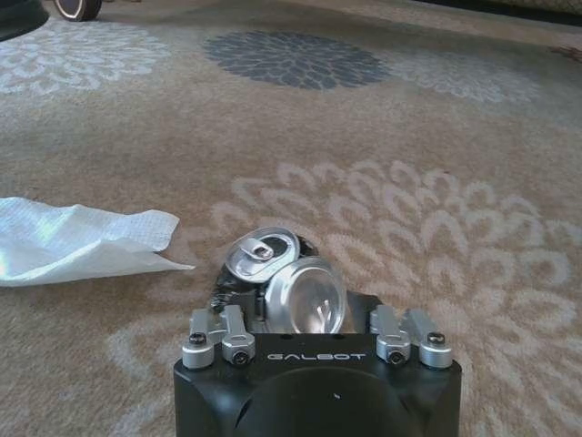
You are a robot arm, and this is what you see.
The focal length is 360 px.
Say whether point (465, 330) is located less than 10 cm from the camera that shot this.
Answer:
Nope.
